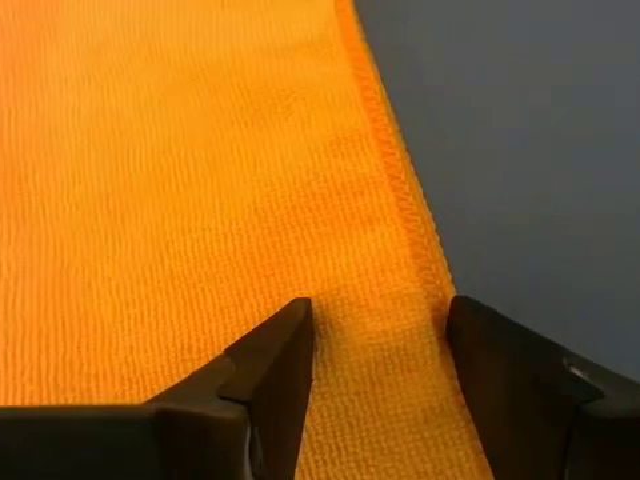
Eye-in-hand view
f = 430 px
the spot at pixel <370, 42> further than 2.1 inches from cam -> Yes
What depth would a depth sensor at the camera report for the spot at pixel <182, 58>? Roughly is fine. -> 5 inches
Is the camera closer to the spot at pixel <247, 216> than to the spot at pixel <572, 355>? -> No
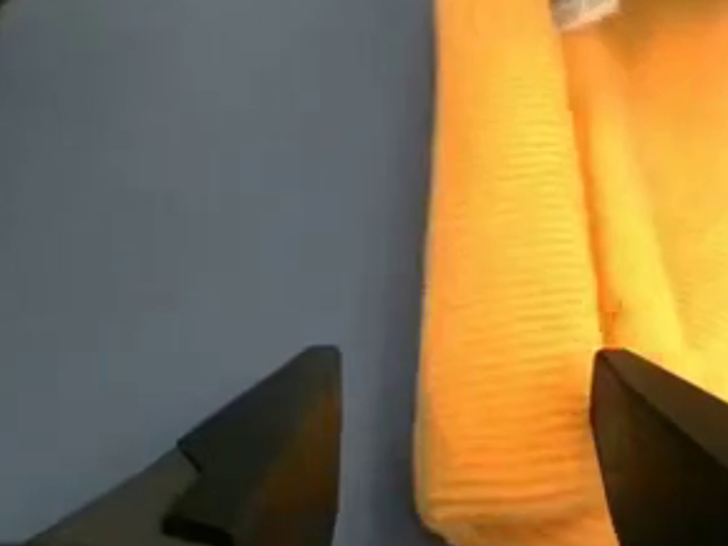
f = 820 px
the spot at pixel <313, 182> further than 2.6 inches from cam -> Yes
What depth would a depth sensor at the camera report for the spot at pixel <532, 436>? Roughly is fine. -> 5 inches
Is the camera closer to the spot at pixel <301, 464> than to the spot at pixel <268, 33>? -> Yes
